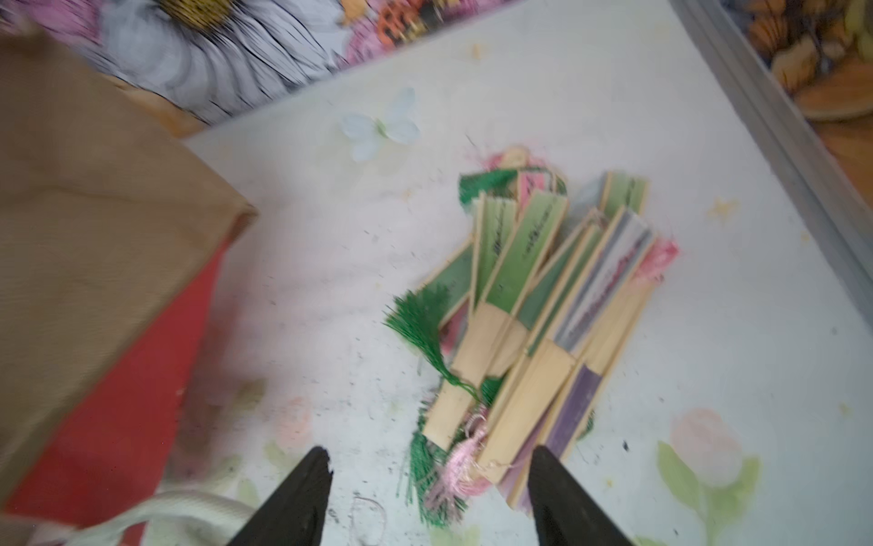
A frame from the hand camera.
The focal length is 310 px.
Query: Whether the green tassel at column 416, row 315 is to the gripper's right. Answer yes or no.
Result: No
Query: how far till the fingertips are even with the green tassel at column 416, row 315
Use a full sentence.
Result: To be level with the green tassel at column 416, row 315, the gripper must still advance 16.6 centimeters.
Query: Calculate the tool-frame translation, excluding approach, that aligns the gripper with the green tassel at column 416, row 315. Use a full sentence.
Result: In the tool frame, pointing the fingers straight at the green tassel at column 416, row 315 calls for a shift of 1.3 centimeters left and 5.6 centimeters down.
